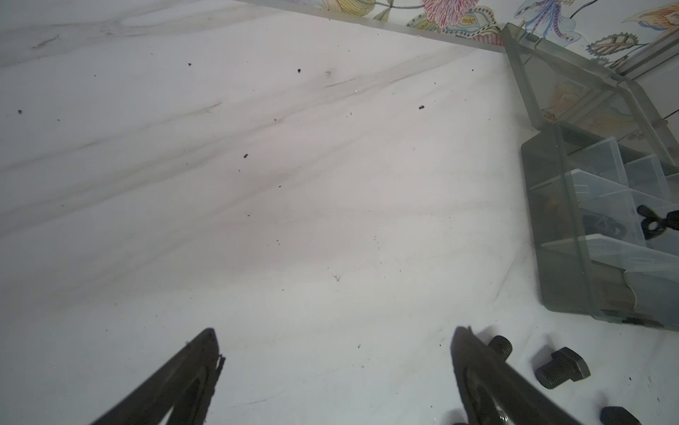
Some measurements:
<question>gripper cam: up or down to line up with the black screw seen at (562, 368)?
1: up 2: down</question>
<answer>2</answer>
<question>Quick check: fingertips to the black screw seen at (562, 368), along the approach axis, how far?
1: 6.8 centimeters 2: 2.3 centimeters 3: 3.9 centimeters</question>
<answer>1</answer>
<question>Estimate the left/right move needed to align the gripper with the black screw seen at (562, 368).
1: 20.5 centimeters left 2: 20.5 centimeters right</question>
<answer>2</answer>
